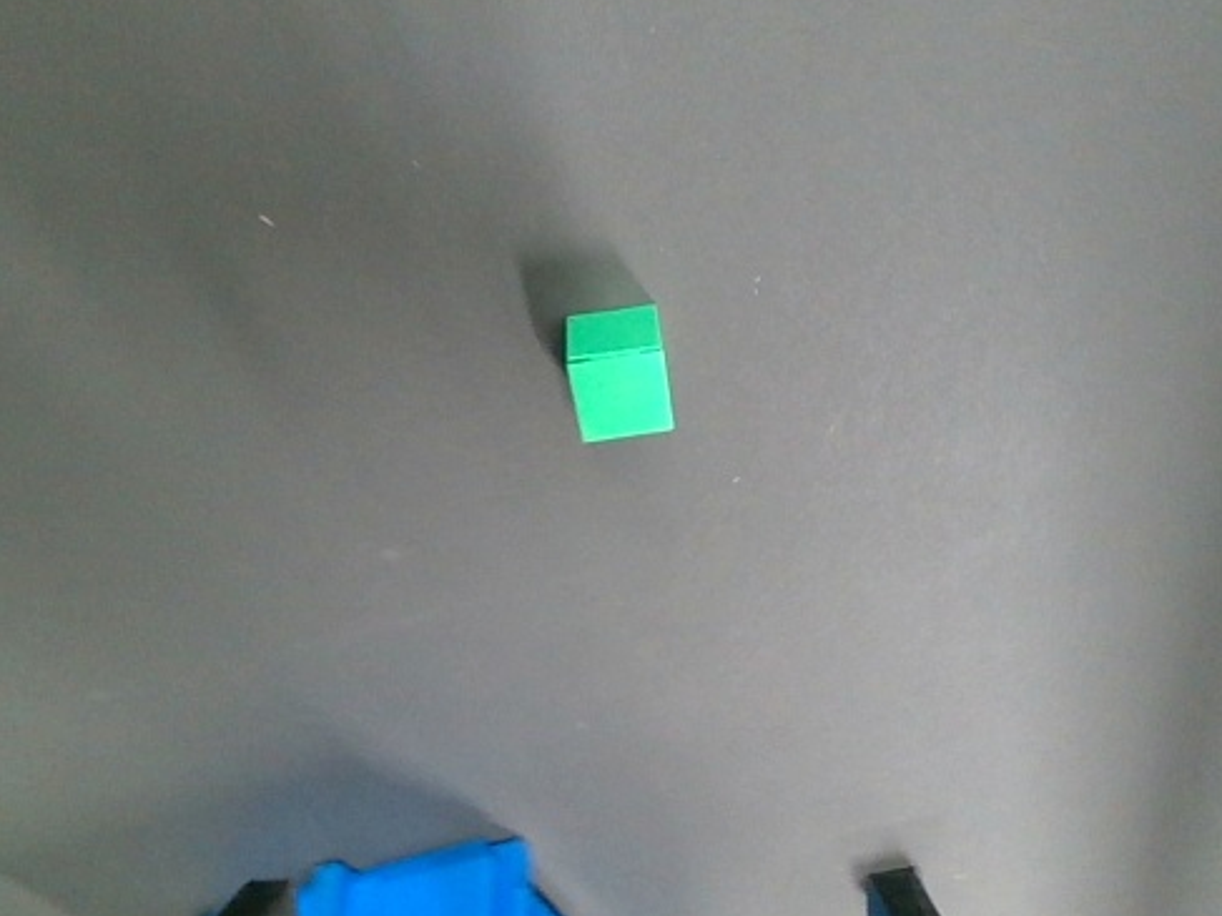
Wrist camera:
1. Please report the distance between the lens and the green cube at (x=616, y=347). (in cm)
34.9
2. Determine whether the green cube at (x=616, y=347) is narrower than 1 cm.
no
